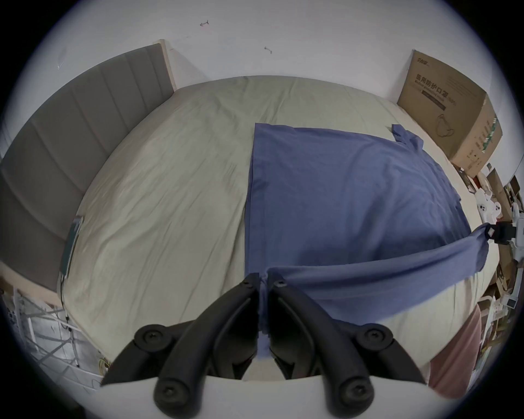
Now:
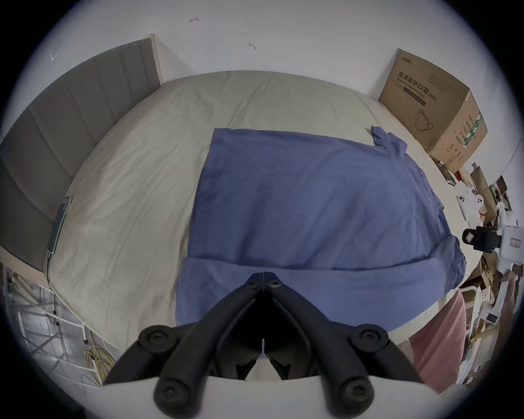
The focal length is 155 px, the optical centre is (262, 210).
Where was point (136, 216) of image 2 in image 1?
[161, 248]
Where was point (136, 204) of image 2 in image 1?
[161, 233]
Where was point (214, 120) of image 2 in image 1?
[240, 132]
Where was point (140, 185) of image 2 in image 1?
[163, 210]
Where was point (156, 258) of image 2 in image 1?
[192, 300]
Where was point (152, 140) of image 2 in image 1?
[173, 155]
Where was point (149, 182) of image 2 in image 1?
[174, 207]
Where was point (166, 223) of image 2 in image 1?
[200, 259]
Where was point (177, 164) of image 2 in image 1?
[205, 186]
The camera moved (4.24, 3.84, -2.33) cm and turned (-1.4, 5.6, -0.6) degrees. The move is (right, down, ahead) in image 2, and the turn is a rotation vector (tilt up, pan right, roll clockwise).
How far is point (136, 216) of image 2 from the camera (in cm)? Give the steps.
In image 1: (161, 248)
Lens distortion: too large to triangulate
Depth by eye ≈ 19.9 cm
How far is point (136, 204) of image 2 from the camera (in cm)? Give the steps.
In image 1: (161, 233)
Lens distortion: too large to triangulate
Depth by eye ≈ 21.0 cm
